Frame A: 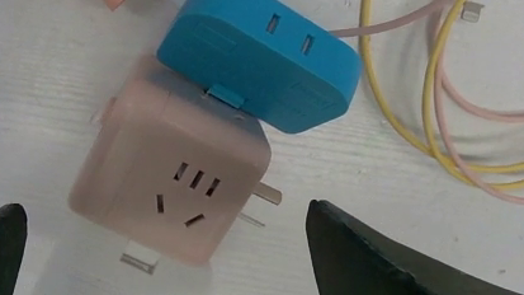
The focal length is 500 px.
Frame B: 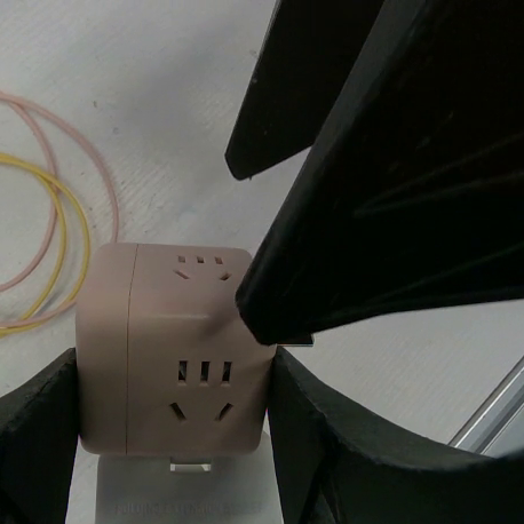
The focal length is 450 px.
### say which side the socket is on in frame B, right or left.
Left

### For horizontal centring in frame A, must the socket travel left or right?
Right

